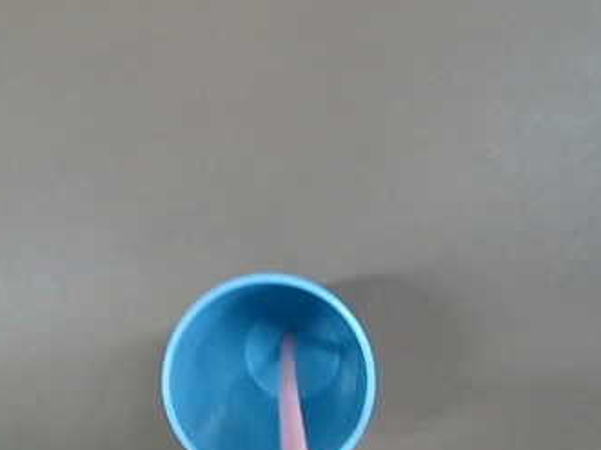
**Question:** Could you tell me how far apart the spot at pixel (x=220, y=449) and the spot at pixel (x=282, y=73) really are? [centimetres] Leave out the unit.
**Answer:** 19.6

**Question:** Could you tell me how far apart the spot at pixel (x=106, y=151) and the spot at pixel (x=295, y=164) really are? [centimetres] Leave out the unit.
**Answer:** 10.1

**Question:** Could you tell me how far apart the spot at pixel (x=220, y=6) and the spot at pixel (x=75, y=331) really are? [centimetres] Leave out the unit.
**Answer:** 18.8

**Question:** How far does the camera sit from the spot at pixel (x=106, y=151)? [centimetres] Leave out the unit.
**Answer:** 37.5

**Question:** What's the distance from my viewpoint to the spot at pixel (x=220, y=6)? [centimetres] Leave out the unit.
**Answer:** 37.5

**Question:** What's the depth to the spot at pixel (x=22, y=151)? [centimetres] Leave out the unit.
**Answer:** 37.9

